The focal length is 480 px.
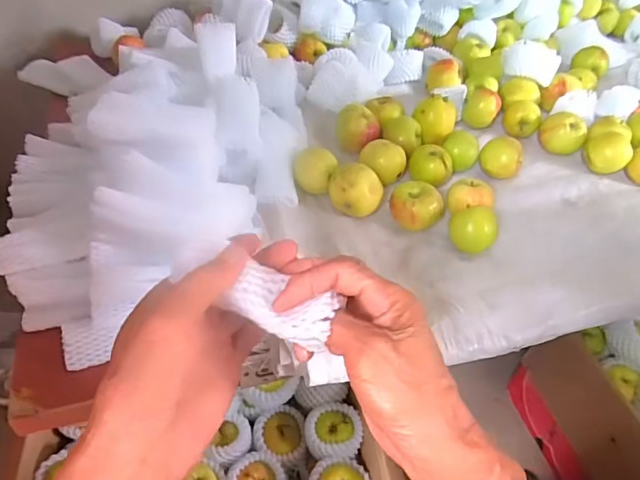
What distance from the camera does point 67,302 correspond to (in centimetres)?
49.1

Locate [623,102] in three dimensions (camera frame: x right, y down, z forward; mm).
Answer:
(497, -225, 792)

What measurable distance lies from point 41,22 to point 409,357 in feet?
3.438

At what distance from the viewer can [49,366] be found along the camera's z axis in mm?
441

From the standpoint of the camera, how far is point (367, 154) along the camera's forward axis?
68.2 centimetres

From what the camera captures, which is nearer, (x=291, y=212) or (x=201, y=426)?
(x=201, y=426)

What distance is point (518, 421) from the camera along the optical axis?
0.890 metres

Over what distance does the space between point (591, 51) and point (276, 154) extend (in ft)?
2.361

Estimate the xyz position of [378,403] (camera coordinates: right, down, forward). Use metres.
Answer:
(0.033, 0.092, 0.272)

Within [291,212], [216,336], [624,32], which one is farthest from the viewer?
[624,32]

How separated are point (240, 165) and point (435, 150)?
0.268 m

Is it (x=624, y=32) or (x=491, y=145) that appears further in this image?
(x=624, y=32)

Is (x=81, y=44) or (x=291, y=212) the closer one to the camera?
(x=291, y=212)

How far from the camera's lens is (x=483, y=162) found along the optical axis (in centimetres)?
71.8

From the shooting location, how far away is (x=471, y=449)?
26.2 centimetres

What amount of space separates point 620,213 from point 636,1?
0.775 meters

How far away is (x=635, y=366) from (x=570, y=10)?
80.1 cm

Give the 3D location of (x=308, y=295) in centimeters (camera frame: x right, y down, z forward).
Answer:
(-0.7, 3.5, 30.8)

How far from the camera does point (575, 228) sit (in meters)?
0.653

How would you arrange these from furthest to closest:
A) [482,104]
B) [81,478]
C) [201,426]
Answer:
[482,104]
[201,426]
[81,478]

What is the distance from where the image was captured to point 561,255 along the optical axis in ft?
2.021

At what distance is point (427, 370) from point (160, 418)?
0.146 meters

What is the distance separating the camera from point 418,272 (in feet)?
1.905
